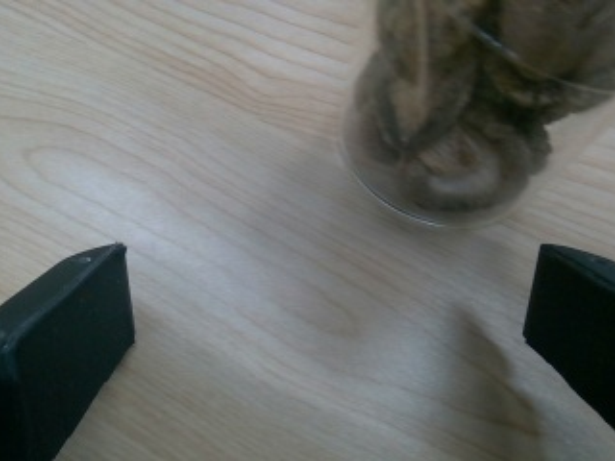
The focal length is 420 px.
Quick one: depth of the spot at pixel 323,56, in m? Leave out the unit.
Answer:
0.149
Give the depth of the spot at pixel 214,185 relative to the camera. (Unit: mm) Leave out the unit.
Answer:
118
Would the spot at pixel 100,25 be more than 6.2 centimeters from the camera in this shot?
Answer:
yep
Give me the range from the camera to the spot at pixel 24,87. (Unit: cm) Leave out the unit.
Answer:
12.7
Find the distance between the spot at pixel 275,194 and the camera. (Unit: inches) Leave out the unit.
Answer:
4.7
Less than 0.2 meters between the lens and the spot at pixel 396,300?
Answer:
yep
